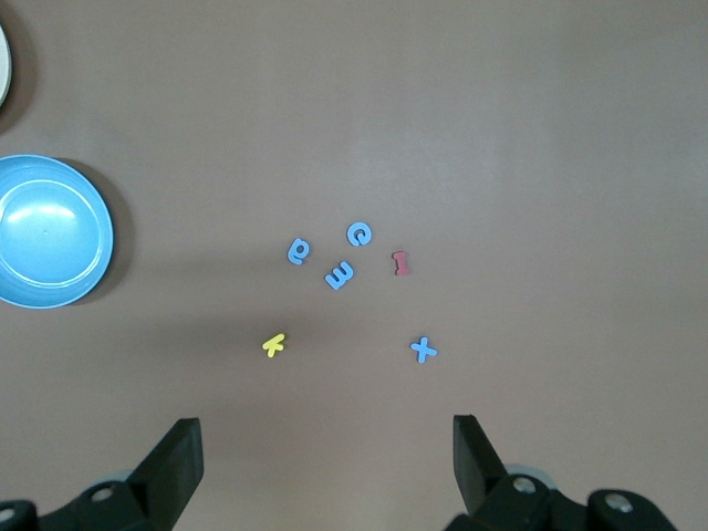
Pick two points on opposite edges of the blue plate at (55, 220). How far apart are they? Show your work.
Actual size ≈ 19.0 cm
Edge pixels: (56, 160), (56, 306)
Size in pixels = 306 - 160 = 146 px
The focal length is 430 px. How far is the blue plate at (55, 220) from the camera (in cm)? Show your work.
Depth = focal length × actual size / size in pixels = 430 × 19.0 / 146 = 56.0 cm
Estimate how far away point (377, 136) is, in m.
0.566
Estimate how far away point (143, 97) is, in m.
0.550
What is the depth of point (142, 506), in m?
0.111
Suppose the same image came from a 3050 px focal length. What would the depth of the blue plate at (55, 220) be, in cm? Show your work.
Depth = focal length × actual size / size in pixels = 3050 × 19.0 / 146 = 396.9 cm
